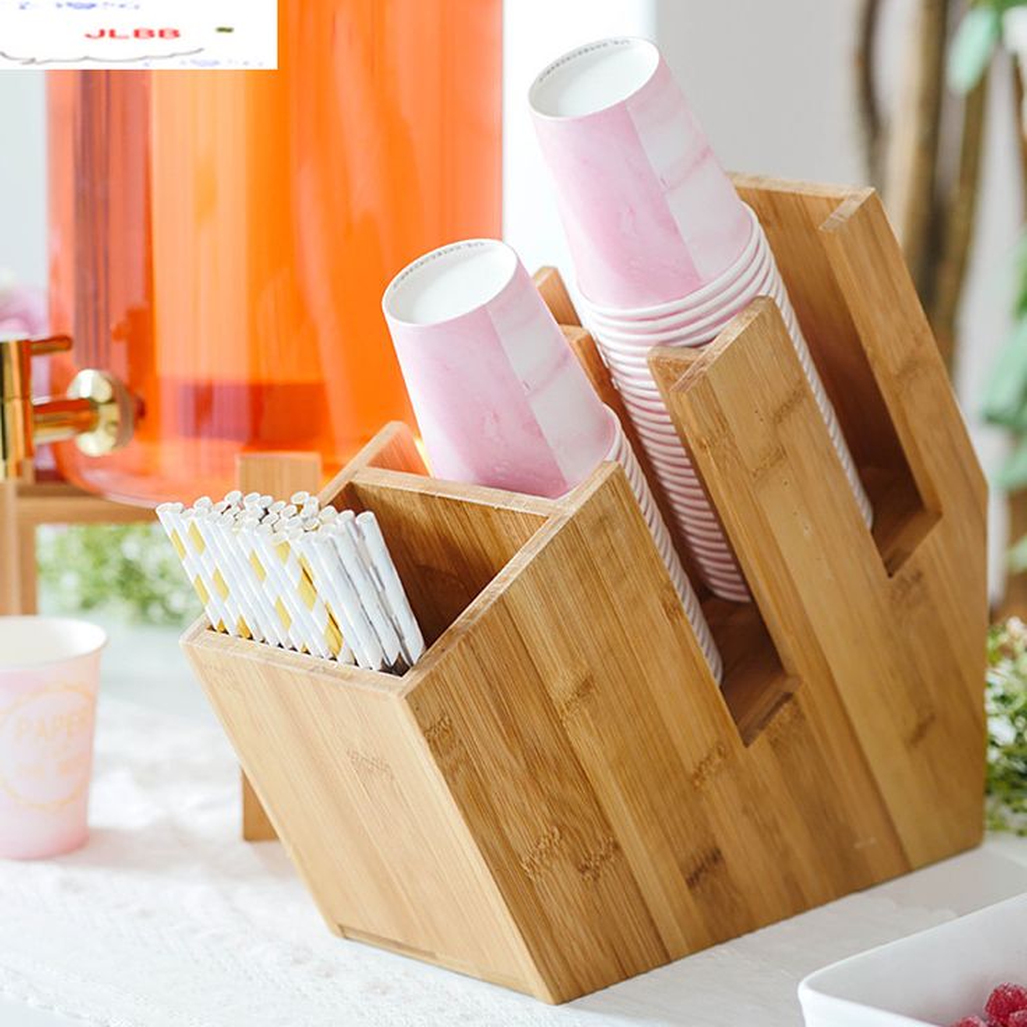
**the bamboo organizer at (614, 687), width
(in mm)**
I'd estimate 288 mm.

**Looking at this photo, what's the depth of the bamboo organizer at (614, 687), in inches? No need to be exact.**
Roughly 46 in from the viewpoint.

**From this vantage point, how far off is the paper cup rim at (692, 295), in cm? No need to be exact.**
It's roughly 121 cm from the lens.

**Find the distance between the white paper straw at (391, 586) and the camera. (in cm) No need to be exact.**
113 cm, roughly.

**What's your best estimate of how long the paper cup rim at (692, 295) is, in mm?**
Best guess, 82 mm.

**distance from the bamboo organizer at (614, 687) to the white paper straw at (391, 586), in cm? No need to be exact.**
They're about 12 cm apart.

